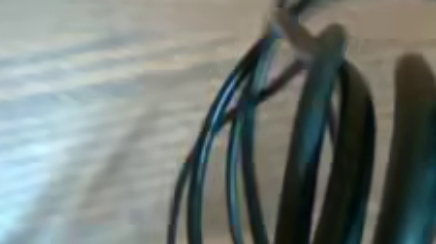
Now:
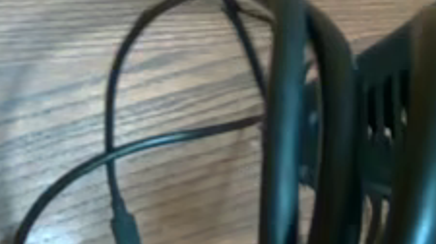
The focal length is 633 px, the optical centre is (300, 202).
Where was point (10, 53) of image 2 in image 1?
out of view
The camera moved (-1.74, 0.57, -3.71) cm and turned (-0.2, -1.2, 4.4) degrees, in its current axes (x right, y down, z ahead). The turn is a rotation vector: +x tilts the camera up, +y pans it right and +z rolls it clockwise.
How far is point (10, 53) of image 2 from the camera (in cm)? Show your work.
Same point in image 1: out of view, so can't triangulate
Depth ≈ 34.6 cm
